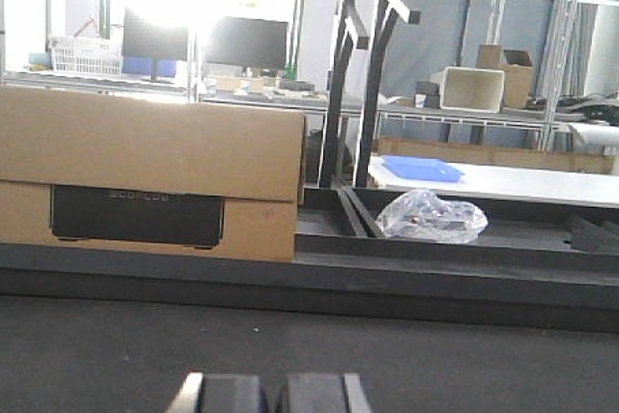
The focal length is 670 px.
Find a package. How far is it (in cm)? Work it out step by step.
Pixel: (78, 169)
Opposite edges: (127, 249), (138, 101)
Size in the image = √((138 − 127)² + (249 − 101)²) = 148 px
Physical size ≈ 21.7 cm
Depth = focal length × physical size ÷ size in the image = 670 × 21.7 ÷ 148 = 98.2 cm
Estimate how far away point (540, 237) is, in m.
1.99
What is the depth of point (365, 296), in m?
1.02
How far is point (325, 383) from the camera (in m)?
0.11
